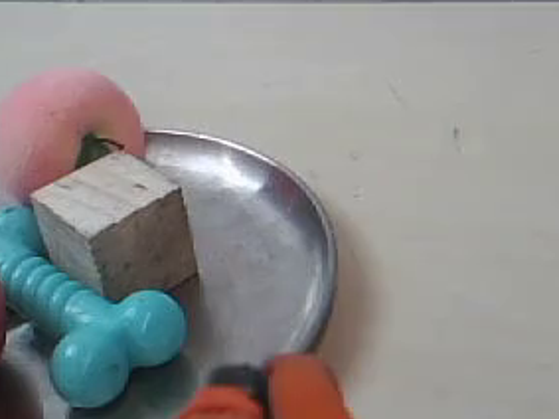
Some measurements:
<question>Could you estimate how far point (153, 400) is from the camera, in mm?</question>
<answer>389 millimetres.</answer>
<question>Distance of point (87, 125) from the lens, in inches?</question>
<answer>18.4 inches.</answer>
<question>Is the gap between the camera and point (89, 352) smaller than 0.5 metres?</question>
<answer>Yes.</answer>
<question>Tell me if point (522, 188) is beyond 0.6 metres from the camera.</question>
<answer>No.</answer>
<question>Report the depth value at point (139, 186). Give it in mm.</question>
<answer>424 millimetres.</answer>
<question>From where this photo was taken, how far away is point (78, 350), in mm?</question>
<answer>374 millimetres.</answer>
